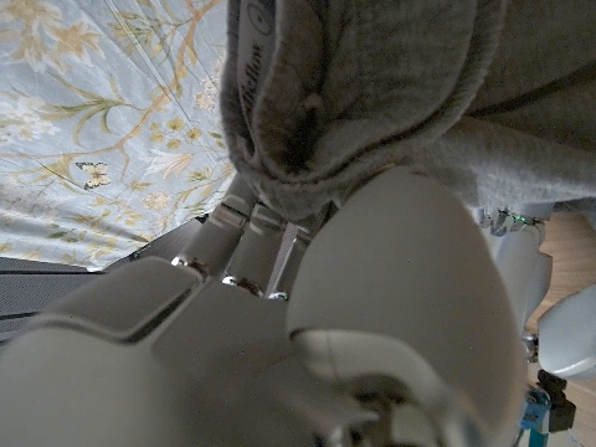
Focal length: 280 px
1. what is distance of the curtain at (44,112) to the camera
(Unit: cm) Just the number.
40.9
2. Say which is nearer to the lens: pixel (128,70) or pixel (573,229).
pixel (573,229)
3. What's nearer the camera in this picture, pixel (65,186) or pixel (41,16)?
pixel (41,16)
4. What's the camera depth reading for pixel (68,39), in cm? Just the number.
35.1
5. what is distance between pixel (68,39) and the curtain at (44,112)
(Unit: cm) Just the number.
11.7
